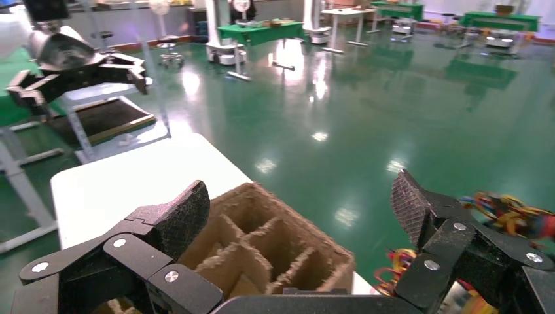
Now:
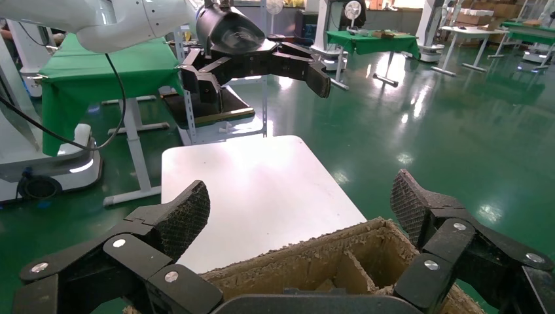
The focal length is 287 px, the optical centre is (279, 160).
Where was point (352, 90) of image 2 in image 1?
[255, 80]
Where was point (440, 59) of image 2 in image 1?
[328, 40]
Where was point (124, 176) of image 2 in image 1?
[18, 217]
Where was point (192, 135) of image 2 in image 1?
[89, 155]
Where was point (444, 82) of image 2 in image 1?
[335, 60]
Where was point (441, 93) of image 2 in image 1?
[336, 70]
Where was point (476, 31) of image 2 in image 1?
[351, 12]
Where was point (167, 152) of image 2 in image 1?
[56, 177]
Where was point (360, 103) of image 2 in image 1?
[266, 91]
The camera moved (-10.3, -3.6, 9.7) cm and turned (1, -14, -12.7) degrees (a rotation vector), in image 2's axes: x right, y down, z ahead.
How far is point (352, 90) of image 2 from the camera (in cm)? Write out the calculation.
Same point in image 1: (255, 80)
Lens distortion: small
Without the rotation = (255, 80) rotated by (-1, 14, 12.7) degrees = (343, 89)
Shift in x = 343 - 352 = -9 px, too small to triangulate
Depth ≈ 370.3 cm
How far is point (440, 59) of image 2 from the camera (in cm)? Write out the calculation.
Same point in image 1: (328, 40)
Lens distortion: small
Without the rotation = (328, 40) rotated by (-1, 14, 12.7) degrees = (431, 59)
Shift in x = 431 - 440 = -9 px, too small to triangulate
Depth ≈ 523.1 cm
